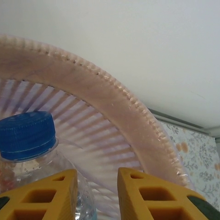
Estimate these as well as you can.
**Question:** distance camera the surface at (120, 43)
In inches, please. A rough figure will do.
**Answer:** 14 in

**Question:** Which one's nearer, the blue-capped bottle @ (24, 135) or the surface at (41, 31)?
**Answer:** the blue-capped bottle @ (24, 135)

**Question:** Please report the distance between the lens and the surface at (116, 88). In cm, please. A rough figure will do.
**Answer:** 8 cm

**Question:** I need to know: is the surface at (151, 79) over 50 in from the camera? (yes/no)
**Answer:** no

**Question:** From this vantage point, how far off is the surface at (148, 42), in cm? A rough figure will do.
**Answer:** 36 cm

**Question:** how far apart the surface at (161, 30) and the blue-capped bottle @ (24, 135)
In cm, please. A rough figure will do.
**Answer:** 31 cm

